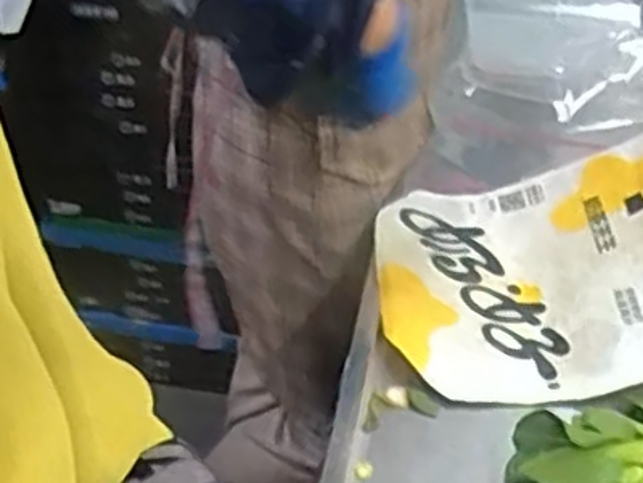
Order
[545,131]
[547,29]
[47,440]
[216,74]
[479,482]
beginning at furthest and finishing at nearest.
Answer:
[547,29] → [545,131] → [216,74] → [479,482] → [47,440]

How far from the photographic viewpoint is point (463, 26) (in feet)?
3.948

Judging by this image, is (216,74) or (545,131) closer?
(216,74)

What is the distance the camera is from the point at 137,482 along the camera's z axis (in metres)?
0.382

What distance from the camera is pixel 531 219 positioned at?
888 millimetres

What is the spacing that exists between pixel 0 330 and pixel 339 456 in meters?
0.467

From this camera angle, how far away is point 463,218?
3.023 feet

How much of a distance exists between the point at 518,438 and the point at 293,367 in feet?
1.287

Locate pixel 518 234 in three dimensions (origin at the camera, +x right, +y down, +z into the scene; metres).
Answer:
(0.188, -0.007, 0.878)

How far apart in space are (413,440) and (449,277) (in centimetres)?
18.0

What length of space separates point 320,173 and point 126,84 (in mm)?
650

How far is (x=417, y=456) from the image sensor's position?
0.704m

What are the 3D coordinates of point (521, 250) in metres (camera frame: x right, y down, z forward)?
(0.188, 0.008, 0.861)

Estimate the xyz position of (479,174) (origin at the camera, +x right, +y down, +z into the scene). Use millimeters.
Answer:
(171, -72, 993)

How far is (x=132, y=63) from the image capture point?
137.2 centimetres

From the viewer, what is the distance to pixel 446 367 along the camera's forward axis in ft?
2.489

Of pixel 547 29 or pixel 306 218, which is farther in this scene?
pixel 547 29

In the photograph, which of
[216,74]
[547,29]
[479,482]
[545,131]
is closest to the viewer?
[479,482]

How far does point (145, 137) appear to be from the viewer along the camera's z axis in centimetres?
145.0

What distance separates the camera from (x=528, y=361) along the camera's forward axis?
2.526 ft

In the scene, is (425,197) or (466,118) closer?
(425,197)

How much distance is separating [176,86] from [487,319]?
404mm

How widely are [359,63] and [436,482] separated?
31.4cm
